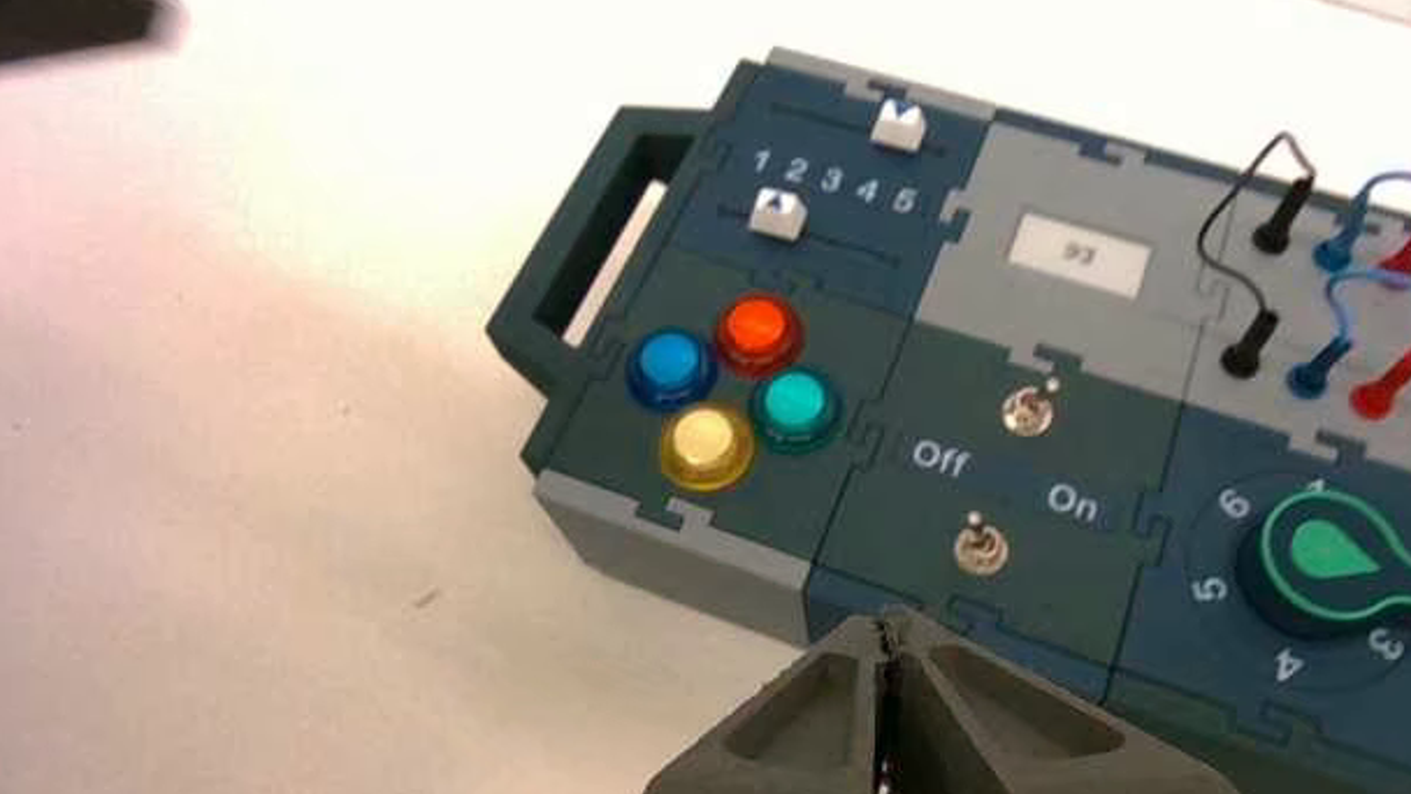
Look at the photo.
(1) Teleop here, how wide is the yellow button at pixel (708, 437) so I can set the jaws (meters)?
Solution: 0.032 m
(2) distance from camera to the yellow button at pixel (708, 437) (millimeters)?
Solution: 337 mm
